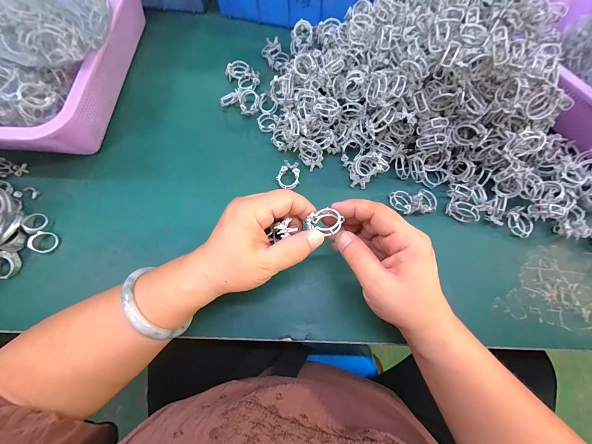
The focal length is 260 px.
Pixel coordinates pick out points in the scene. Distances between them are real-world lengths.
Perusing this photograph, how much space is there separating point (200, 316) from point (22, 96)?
0.283 meters

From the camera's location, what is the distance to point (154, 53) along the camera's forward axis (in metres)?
0.388

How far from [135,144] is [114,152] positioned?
28 mm

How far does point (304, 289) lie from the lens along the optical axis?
0.281 metres

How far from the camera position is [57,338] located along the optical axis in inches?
8.14

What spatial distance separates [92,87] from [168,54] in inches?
6.08

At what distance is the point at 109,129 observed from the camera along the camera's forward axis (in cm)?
34.2

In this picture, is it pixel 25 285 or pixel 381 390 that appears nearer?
pixel 25 285

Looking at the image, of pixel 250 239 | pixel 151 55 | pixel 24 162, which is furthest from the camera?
pixel 151 55

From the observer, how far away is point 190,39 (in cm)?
39.5

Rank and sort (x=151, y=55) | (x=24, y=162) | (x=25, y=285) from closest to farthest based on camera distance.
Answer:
(x=25, y=285) → (x=24, y=162) → (x=151, y=55)

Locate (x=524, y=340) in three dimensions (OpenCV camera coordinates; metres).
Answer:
(0.225, 0.117, 0.259)

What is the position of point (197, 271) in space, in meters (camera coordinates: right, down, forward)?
(-0.079, 0.040, 0.210)

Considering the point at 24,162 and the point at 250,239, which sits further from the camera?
the point at 24,162

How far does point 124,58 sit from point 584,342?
623mm

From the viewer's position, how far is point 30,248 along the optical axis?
0.282 m

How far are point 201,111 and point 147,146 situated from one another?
0.084 metres

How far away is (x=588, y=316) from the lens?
265mm

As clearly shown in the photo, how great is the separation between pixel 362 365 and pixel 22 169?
1.890 feet

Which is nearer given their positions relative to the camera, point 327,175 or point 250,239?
point 250,239

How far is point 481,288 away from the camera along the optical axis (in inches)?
10.95

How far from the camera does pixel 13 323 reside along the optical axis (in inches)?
10.34

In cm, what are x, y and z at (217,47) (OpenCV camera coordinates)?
(-11.5, -25.7, 38.8)
